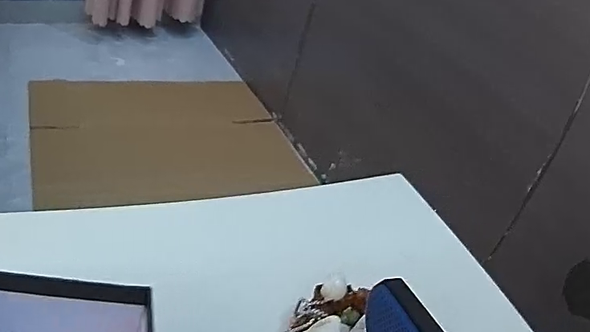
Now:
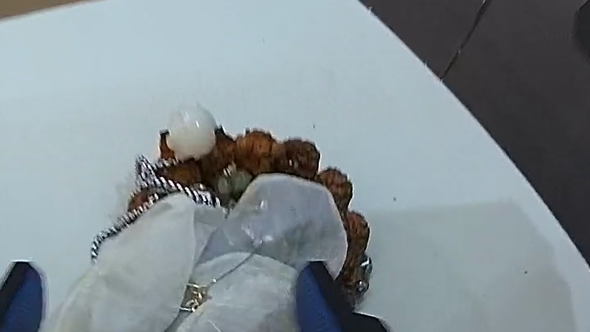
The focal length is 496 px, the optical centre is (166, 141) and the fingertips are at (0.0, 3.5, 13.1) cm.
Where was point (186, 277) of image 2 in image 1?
out of view
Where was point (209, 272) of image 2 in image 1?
out of view
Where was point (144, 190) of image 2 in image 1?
[303, 316]
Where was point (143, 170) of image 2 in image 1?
[302, 306]
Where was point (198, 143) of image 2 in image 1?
[338, 292]
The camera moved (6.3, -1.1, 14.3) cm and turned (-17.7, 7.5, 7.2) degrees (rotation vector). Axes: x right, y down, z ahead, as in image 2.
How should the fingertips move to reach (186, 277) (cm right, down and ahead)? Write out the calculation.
In image 1: out of view, so can't triangulate
Depth ≈ 13.1 cm
Right of the camera = (x - centre x) * depth / focal length = (186 - 166) * 13.1 / 496 = 0.5 cm
Down from the camera = (y - centre y) * depth / focal length = (277 - 141) * 13.1 / 496 = 3.6 cm
Offset = (right, down, depth) - fingertips = (0.5, 3.6, 13.1) - (0.0, 3.5, 13.1) = (0.5, 0.1, 0.0) cm
If I closed now, would that point be between the fingertips? yes
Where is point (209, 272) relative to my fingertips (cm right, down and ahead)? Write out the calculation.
In image 1: out of view, so can't triangulate
Depth ≈ 13.6 cm
Right of the camera = (x - centre x) * depth / focal length = (209 - 166) * 13.6 / 496 = 1.2 cm
Down from the camera = (y - centre y) * depth / focal length = (272 - 141) * 13.6 / 496 = 3.6 cm
Offset = (right, down, depth) - fingertips = (1.2, 3.6, 13.6) - (0.0, 3.5, 13.1) = (1.2, 0.1, 0.5) cm
If I closed now, would that point be between the fingertips? yes
